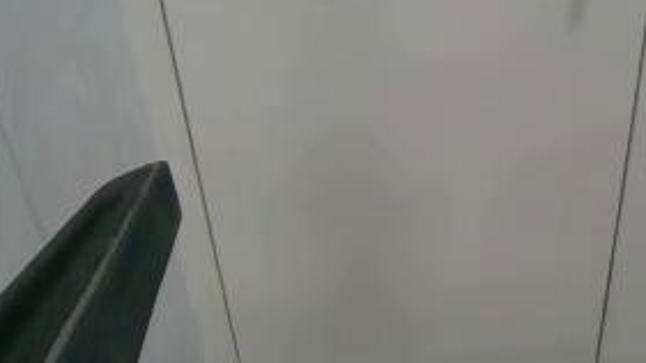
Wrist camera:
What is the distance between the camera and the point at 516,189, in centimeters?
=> ~68.2 centimeters
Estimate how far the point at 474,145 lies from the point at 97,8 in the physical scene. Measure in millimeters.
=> ~326 millimeters
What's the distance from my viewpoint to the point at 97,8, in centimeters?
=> ~59.9 centimeters
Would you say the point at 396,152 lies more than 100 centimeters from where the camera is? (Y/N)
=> N
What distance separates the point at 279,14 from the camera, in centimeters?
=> ~61.9 centimeters
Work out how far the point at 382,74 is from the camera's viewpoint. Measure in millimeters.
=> ~636 millimeters
